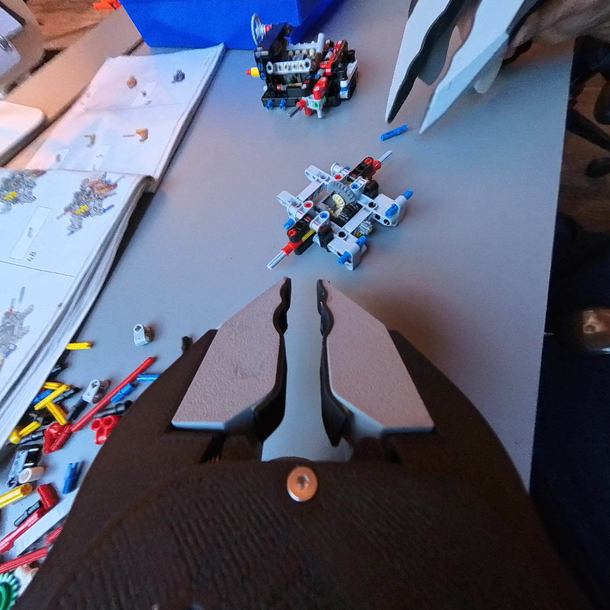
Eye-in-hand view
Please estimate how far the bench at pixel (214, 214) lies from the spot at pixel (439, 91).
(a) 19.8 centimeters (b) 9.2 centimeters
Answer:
(a) 19.8 centimeters
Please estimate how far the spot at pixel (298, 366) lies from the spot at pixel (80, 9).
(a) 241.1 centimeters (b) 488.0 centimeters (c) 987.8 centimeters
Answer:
(b) 488.0 centimeters
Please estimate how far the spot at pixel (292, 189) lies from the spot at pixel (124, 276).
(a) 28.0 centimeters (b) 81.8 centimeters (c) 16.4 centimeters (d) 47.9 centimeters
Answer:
(c) 16.4 centimeters
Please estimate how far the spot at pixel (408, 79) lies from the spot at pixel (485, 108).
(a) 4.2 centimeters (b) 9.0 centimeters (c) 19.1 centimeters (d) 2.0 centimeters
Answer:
(b) 9.0 centimeters
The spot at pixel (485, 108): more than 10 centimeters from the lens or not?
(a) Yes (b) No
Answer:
(a) Yes
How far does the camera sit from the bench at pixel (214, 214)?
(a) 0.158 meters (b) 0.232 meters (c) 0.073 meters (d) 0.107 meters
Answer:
(b) 0.232 meters
